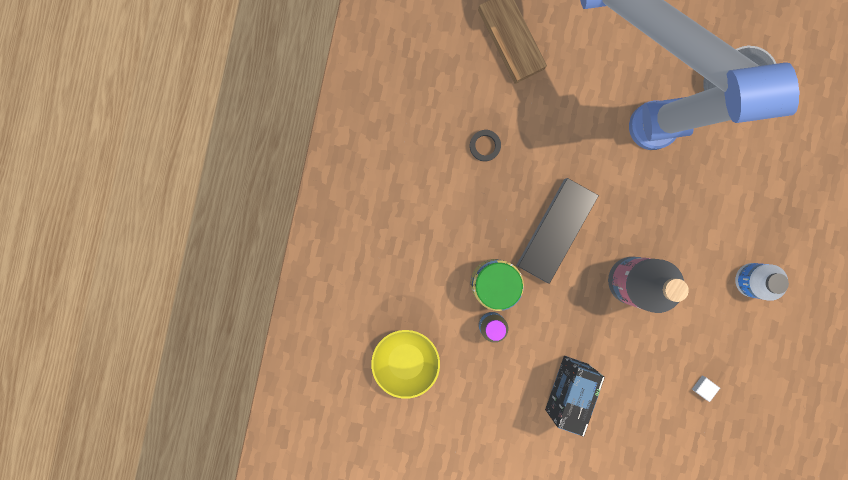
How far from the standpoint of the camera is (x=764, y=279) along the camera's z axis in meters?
1.588

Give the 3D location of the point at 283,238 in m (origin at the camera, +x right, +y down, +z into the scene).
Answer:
(-0.302, -0.003, 2.299)

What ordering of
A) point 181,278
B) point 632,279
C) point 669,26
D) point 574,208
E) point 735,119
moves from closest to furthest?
point 735,119, point 669,26, point 632,279, point 574,208, point 181,278

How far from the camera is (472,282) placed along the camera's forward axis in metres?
1.625

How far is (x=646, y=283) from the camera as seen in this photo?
4.837 feet

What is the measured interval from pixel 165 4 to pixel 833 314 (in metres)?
1.483

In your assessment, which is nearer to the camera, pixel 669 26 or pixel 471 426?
pixel 669 26

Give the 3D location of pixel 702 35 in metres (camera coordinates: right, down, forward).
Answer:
(0.313, -0.230, 1.204)

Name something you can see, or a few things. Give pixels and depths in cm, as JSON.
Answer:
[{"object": "box", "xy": [574, 395], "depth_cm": 153.5}, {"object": "jar", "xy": [497, 284], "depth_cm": 158.1}]

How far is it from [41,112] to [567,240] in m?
1.256

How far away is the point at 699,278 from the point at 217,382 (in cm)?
109.7

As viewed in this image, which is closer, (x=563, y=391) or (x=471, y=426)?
(x=563, y=391)

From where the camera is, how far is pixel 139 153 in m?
2.298

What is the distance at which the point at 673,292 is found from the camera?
1393mm

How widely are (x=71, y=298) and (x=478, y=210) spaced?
41.47 inches

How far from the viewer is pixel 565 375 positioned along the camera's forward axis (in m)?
1.618

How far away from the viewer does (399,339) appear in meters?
1.682

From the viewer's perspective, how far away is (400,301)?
1.694 m
